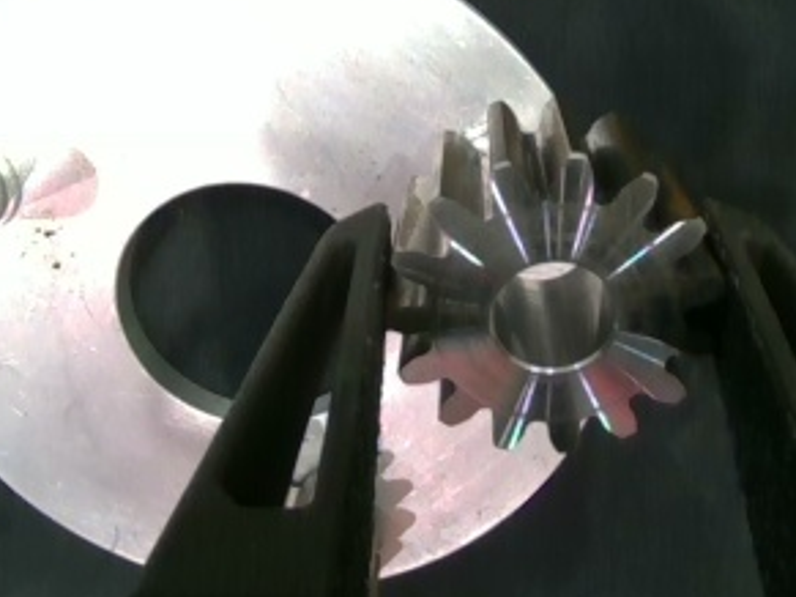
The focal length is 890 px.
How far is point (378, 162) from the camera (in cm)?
15.3
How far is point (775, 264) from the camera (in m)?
0.103
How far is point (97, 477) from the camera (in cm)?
18.0
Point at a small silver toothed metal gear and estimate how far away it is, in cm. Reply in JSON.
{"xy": [540, 264], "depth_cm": 10.4}
